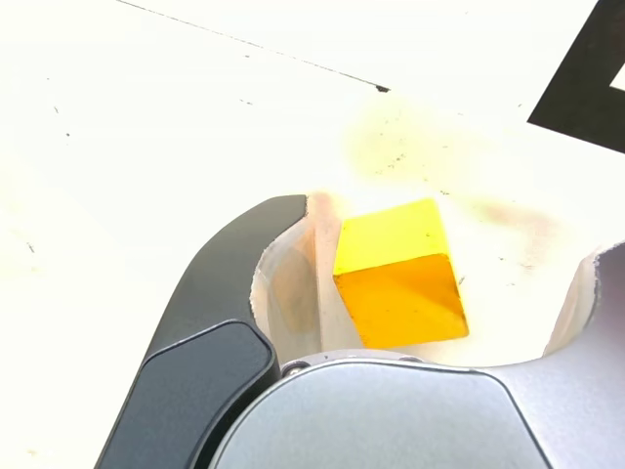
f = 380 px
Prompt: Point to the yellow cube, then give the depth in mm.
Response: (400, 275), 134 millimetres

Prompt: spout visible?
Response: no

